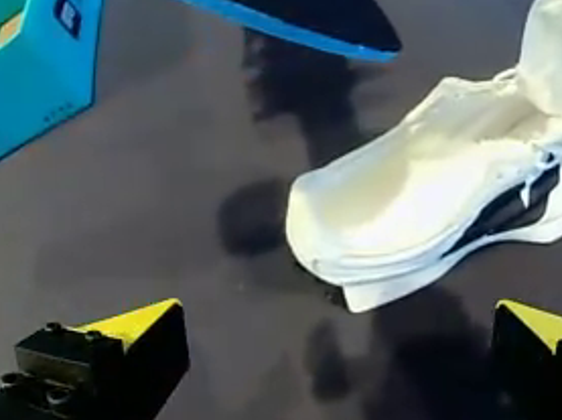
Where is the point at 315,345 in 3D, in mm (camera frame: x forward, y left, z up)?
(309, -23, -102)

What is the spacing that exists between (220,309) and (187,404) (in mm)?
87

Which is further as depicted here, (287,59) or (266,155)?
(287,59)

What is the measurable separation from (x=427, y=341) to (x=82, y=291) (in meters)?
0.32

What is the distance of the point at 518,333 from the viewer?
0.09 m

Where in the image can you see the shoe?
[477, 177]

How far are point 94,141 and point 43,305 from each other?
0.19 meters

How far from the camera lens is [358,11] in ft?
0.47

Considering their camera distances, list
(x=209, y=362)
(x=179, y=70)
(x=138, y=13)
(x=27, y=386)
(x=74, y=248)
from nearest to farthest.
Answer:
(x=27, y=386) → (x=209, y=362) → (x=74, y=248) → (x=179, y=70) → (x=138, y=13)

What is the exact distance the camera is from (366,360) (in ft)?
0.97

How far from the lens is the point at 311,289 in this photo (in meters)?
0.33

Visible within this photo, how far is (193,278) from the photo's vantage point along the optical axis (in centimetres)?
35.9

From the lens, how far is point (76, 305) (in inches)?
15.24

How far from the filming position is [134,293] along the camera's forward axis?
372 mm

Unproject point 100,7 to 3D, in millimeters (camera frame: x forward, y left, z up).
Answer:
(560, 286, 293)

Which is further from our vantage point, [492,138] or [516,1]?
[516,1]

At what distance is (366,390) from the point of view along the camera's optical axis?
28.6 cm

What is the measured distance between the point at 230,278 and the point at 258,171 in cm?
9.7
